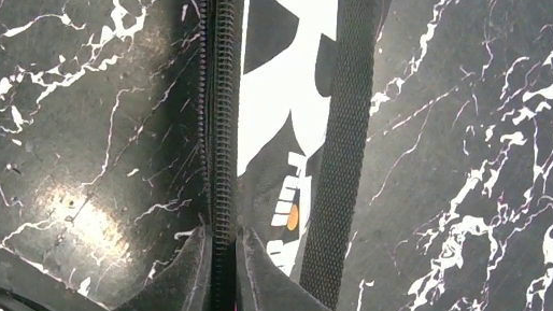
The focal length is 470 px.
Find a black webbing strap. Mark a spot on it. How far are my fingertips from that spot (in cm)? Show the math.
Where the fingertips would meet: pixel (224, 238), depth ≈ 14.9 cm
Black webbing strap: pixel (351, 93), depth ≈ 20.6 cm
Ahead = object depth - fingertip depth = 20.6 - 14.9 = 5.7 cm
Right of the fingertips ≈ 5.5 cm
Down from the fingertips ≈ -5.7 cm
Straight-line distance = sqrt(ahead^2 + right^2 + down^2) = sqrt(5.7^2 + 5.5^2 + (-5.7)^2) = 9.8 cm
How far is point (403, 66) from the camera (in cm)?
34.9
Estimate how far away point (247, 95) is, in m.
0.15
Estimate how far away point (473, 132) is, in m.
0.37
